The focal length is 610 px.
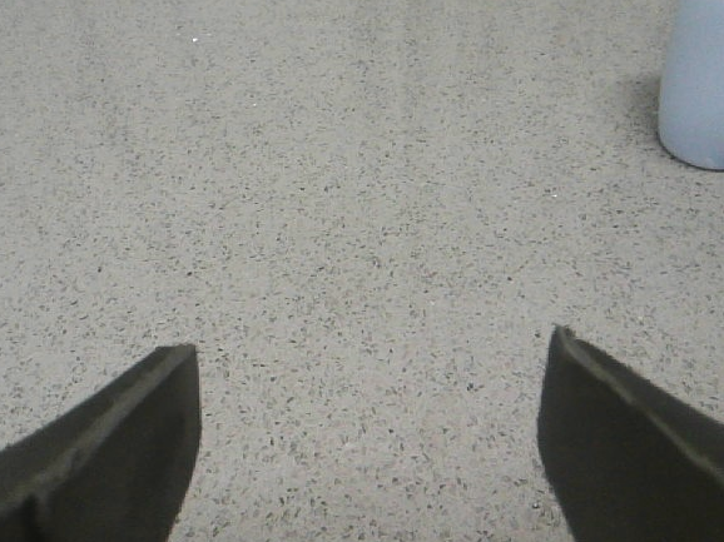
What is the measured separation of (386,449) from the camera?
0.251 meters

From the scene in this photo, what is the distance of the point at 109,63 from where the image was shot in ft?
1.478

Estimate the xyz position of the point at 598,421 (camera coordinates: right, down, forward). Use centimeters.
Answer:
(3.6, 2.3, 9.4)

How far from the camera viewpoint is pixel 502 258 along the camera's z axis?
30.8cm

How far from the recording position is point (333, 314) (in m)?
0.294

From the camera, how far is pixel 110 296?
312mm

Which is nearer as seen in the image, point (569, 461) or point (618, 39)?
point (569, 461)

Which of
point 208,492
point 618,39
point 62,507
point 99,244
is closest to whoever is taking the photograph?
point 62,507

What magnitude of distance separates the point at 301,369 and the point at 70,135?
0.242 meters

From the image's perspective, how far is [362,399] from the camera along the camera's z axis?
0.266 metres

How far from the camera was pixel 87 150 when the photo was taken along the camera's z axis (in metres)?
0.388

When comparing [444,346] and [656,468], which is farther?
[444,346]

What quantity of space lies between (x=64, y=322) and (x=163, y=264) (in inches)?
2.09

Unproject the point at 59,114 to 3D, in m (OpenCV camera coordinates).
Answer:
(-0.204, -0.106, 0.414)

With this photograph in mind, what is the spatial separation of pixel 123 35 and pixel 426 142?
0.270 m

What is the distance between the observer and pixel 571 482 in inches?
3.99

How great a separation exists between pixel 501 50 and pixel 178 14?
0.259 meters

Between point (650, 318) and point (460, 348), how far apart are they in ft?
0.286

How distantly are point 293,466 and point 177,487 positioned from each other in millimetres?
154

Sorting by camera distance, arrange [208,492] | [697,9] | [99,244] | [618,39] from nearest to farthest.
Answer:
[208,492], [697,9], [99,244], [618,39]

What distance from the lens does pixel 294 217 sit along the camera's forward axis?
337 mm

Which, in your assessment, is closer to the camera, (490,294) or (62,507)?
(62,507)

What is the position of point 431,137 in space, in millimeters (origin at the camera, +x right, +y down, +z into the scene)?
(42, -82, 370)
